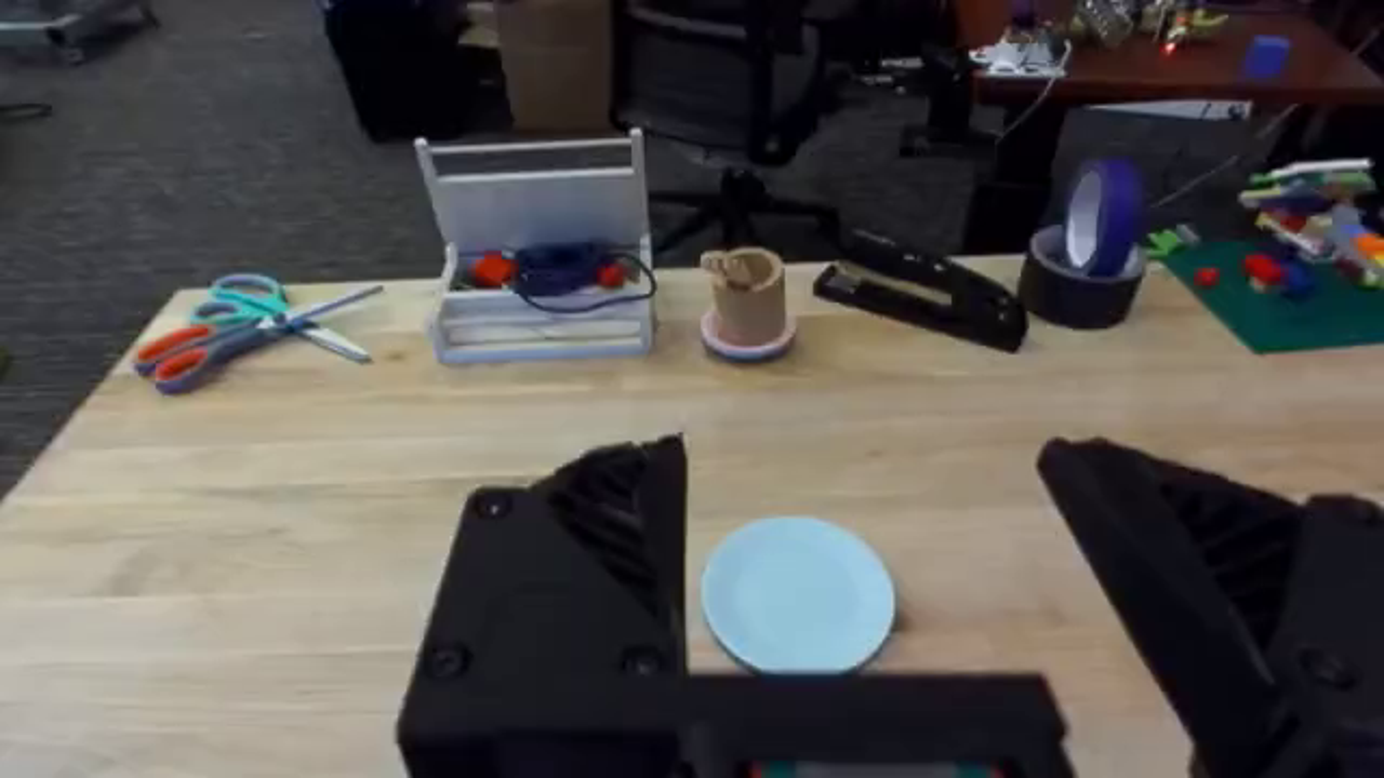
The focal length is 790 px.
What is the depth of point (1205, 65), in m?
1.40
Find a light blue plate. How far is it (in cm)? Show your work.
Position in the image: (794, 575)
Endpoints: (701, 595), (894, 595)
Size in pixels = 894 − 701 = 193 px
Real size ≈ 11.5 cm
Depth = focal length × real size ÷ size in pixels = 790 × 11.5 ÷ 193 = 47.1 cm
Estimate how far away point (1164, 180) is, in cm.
263.3
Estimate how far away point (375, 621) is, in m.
0.48
